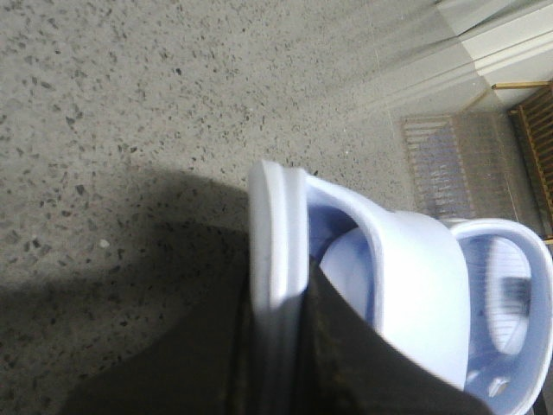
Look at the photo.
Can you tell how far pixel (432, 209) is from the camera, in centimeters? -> 43.4 centimeters.
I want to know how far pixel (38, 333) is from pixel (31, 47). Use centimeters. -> 8.4 centimeters.
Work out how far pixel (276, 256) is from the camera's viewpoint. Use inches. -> 4.0 inches.
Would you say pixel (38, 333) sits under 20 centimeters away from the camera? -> Yes.
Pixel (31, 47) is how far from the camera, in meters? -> 0.130 meters.
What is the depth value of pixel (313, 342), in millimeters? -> 80 millimeters.
